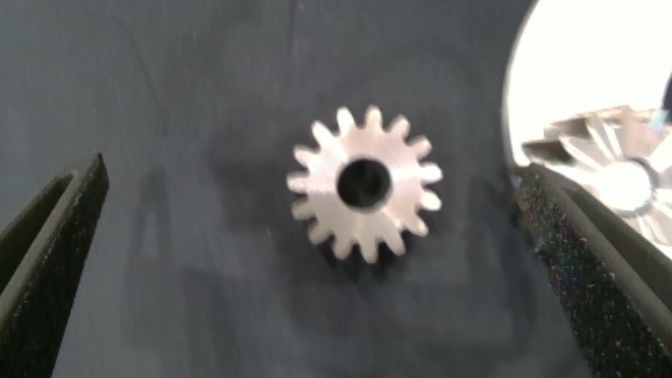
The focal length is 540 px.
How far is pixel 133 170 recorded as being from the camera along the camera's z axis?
166mm

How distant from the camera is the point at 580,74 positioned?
0.564 ft

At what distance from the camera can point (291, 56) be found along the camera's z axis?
0.553ft

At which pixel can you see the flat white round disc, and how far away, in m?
[598,45], 0.172 m

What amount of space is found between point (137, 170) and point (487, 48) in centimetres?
11.8

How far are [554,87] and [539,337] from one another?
0.262ft

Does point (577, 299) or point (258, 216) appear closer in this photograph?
point (577, 299)

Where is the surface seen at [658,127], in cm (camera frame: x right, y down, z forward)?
(8.8, -1.7, 15.8)

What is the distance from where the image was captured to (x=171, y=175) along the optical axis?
16.7 cm

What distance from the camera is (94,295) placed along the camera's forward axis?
0.551 ft

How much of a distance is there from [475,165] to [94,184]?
0.116 m

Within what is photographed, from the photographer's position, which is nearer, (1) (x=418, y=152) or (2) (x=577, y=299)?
(2) (x=577, y=299)

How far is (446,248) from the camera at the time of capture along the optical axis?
0.177 m

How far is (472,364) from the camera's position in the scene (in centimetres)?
18.1

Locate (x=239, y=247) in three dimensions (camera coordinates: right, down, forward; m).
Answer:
(-0.032, 0.019, 0.171)

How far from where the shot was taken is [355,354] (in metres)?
0.177

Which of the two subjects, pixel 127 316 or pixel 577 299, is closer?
pixel 577 299

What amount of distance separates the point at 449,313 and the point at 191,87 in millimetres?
111
